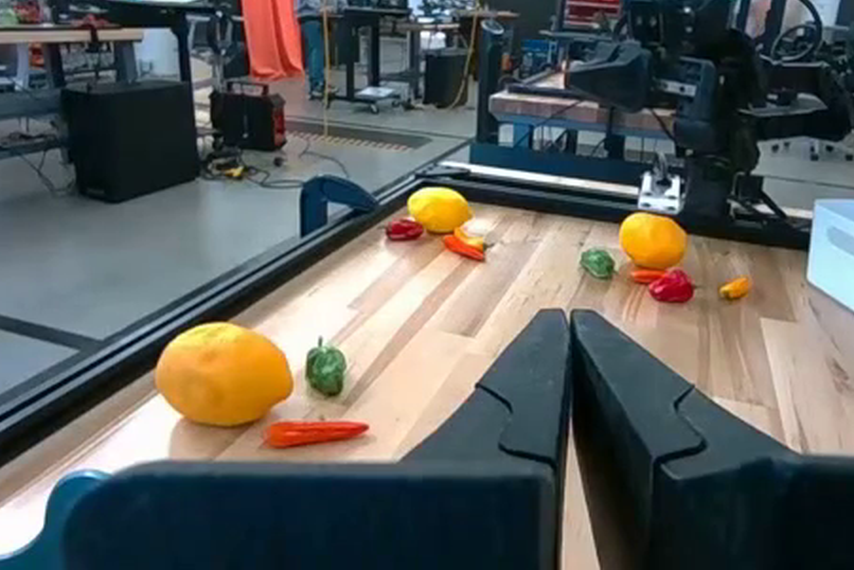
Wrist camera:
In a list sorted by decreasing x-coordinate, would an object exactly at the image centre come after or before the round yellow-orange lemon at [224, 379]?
Before
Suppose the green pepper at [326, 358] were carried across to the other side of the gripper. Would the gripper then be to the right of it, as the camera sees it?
No
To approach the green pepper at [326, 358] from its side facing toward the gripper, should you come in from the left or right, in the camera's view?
Right
